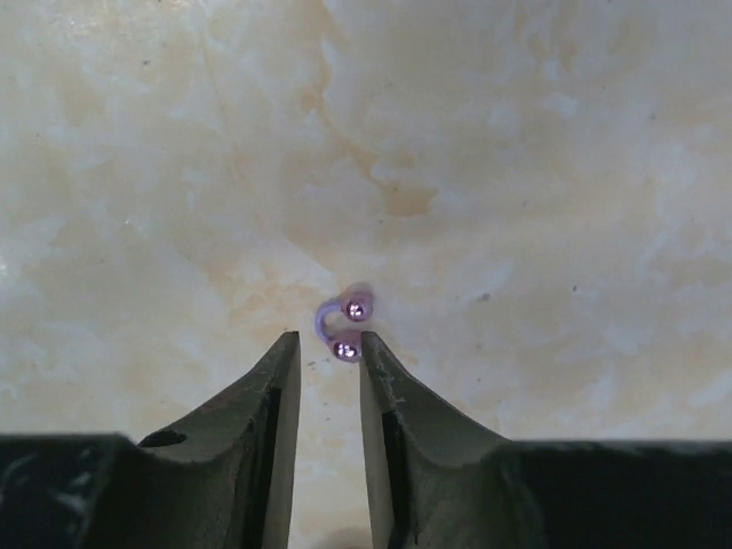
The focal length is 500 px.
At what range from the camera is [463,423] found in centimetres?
8.4

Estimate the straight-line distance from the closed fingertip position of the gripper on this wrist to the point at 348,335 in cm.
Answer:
7.5

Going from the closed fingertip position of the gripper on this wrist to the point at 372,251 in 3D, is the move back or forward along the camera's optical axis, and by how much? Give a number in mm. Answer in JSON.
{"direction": "forward", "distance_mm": 57}

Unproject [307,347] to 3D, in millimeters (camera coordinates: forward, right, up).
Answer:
(225, -27, -33)

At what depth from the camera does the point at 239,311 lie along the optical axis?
0.215 meters

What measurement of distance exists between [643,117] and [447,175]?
0.075m

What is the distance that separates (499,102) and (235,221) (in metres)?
0.110

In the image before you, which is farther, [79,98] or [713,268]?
[713,268]

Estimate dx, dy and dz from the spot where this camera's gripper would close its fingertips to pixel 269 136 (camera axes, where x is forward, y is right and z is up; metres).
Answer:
(0.034, -0.025, 0.073)

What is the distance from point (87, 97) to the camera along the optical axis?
0.563 ft

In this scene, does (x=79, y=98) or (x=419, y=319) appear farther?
(x=419, y=319)

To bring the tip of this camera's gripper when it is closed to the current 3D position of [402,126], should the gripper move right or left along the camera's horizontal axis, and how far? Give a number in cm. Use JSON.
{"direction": "right", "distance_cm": 2.4}

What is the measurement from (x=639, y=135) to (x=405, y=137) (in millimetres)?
89

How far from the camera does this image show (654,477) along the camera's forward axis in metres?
0.033

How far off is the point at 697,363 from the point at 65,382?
30.2 centimetres

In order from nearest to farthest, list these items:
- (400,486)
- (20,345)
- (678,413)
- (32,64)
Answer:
(400,486), (32,64), (20,345), (678,413)

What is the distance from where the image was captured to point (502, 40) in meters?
0.173

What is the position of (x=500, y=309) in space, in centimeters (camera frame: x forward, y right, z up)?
(22.2, 5.9, -1.6)

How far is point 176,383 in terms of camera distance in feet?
0.754

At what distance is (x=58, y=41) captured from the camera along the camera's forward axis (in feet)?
0.535

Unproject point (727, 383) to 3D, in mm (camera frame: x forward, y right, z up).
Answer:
(250, 179, -54)

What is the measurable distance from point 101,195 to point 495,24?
158 mm

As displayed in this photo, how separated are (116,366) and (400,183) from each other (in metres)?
0.154

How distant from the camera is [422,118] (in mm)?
183

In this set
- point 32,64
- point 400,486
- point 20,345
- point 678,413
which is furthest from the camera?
point 678,413

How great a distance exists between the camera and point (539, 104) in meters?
0.184

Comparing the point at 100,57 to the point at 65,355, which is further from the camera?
the point at 65,355
